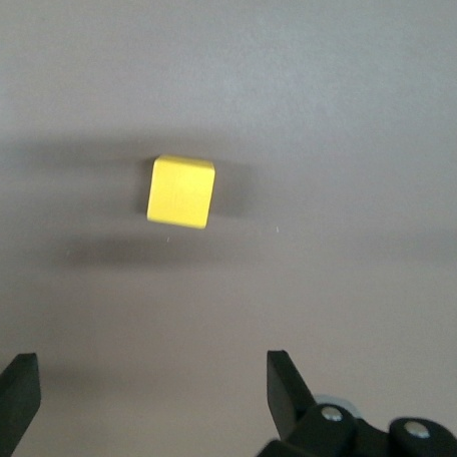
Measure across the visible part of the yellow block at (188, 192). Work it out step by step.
True size ~ 4.9 cm
Edge pixels: (151, 187), (211, 195)
Size in the image = sqrt((211 - 151)**2 + (195 - 187)**2) = 61 px
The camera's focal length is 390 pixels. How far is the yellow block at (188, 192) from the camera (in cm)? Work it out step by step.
Distance = focal length * true size / size in the image = 390 * 4.9 / 61 = 31.3 cm
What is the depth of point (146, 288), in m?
0.391
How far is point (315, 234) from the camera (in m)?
0.368
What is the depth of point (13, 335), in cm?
41.2
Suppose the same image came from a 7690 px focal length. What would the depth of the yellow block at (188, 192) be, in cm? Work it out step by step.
Distance = focal length * true size / size in the image = 7690 * 4.9 / 61 = 617.7 cm
